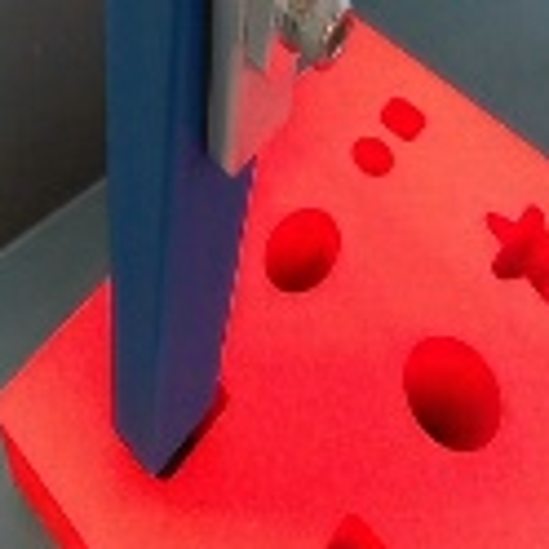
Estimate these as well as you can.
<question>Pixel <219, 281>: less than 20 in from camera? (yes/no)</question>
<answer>Yes</answer>
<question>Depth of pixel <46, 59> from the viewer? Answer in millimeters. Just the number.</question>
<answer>303</answer>
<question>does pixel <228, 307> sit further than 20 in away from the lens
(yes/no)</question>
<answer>No</answer>
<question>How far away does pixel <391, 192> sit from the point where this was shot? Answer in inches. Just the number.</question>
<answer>12.1</answer>
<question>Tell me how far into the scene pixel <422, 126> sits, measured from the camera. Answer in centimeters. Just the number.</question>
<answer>33.1</answer>
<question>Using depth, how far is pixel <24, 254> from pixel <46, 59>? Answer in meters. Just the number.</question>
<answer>0.072</answer>
